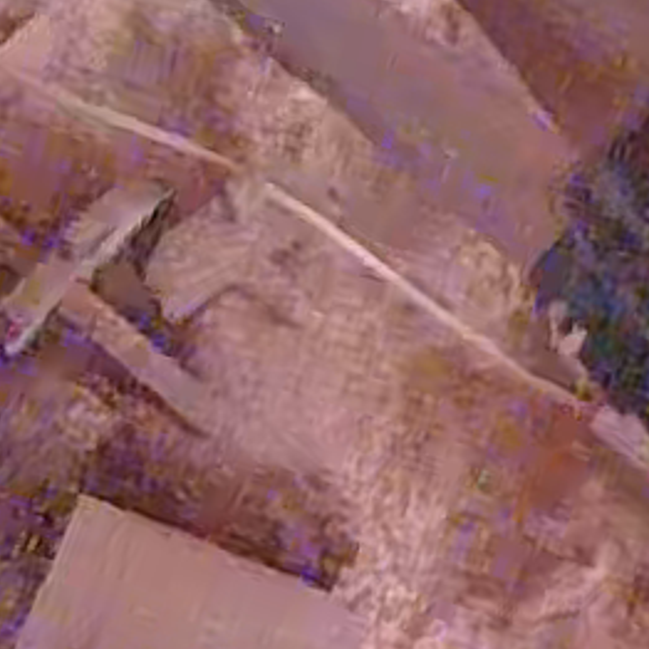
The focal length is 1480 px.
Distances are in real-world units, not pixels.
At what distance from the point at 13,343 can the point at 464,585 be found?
373 mm

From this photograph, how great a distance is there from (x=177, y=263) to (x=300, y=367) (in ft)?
0.40

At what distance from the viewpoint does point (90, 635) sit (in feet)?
3.29

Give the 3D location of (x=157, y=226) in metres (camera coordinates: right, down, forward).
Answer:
(-0.125, -0.073, 1.110)

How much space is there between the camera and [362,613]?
1063 mm

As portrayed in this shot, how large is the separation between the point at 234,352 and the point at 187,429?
0.07m

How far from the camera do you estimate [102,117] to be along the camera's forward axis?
3.630 ft

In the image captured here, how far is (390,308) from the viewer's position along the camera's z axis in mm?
1127

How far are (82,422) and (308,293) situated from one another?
0.19 m

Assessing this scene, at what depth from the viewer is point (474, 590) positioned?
3.588 feet

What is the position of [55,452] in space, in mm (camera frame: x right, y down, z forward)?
(-189, 90, 1052)

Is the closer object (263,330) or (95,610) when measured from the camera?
(95,610)

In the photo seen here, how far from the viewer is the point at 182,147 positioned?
1116 mm

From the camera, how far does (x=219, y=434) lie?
1.09 meters

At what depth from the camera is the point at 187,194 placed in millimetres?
1113

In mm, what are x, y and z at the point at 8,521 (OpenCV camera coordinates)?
(-216, 135, 1023)

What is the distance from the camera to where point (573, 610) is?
110.8cm

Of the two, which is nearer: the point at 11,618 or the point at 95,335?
the point at 11,618

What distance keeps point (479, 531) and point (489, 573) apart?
0.03m

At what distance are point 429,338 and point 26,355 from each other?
30.1 cm

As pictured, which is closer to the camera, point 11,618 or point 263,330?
point 11,618
